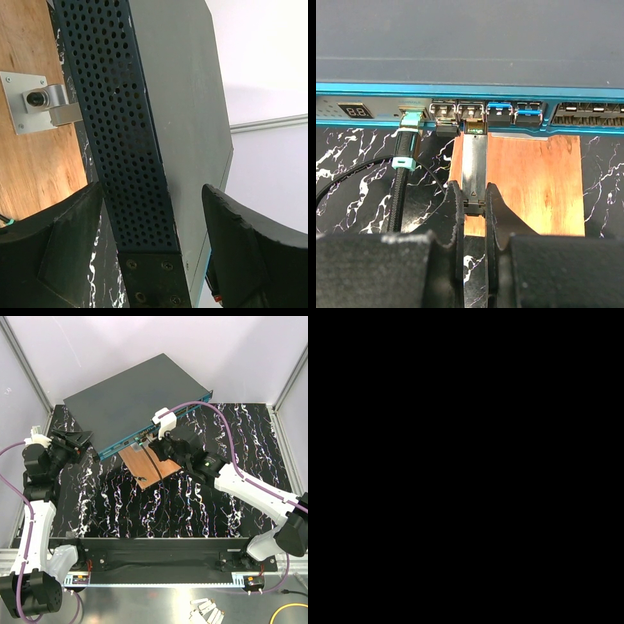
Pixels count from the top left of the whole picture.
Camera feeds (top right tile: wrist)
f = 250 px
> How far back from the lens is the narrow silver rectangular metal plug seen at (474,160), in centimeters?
13.5 centimeters
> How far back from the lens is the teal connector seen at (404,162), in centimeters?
13.4 centimeters
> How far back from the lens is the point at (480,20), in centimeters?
14.0 centimeters
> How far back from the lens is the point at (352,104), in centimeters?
14.6 centimeters
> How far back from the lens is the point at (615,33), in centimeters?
12.8 centimeters
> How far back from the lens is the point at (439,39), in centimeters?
13.6 centimeters
